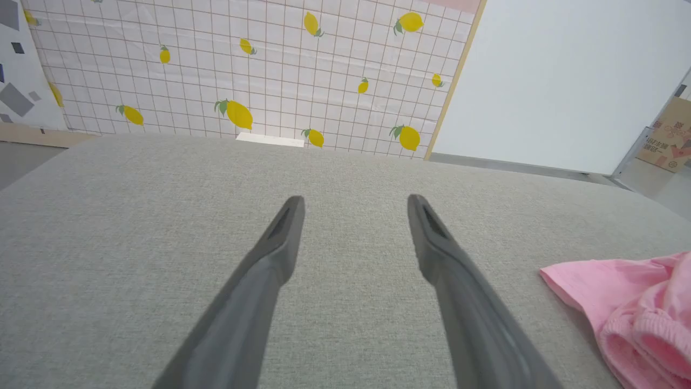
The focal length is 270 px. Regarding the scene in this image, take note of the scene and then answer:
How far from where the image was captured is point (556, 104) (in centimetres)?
108.5

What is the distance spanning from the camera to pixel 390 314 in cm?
19.2

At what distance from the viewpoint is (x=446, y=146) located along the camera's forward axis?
3.823ft

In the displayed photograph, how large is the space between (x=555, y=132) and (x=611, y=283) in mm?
1212

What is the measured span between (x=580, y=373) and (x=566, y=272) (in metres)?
0.092

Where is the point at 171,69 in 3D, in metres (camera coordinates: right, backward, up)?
(-0.510, -0.759, 0.336)

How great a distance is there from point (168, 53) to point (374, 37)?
0.593 meters

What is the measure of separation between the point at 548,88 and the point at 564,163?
446mm

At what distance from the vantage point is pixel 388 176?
363 millimetres

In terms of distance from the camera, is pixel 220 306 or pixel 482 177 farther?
pixel 482 177

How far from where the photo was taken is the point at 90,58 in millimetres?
720

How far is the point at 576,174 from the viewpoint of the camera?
1.329m

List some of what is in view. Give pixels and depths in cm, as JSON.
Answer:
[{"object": "lemon-patterned grid wall", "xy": [243, 69], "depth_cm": 77.6}, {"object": "white panel", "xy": [567, 80], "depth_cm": 103.0}]

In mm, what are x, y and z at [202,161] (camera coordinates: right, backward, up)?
(-177, -326, 29)

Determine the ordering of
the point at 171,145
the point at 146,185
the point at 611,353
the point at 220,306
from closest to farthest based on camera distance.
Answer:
1. the point at 220,306
2. the point at 611,353
3. the point at 146,185
4. the point at 171,145

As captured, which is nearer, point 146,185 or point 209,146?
point 146,185

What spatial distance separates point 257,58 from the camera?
0.763 meters

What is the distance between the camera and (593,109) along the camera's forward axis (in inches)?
43.74
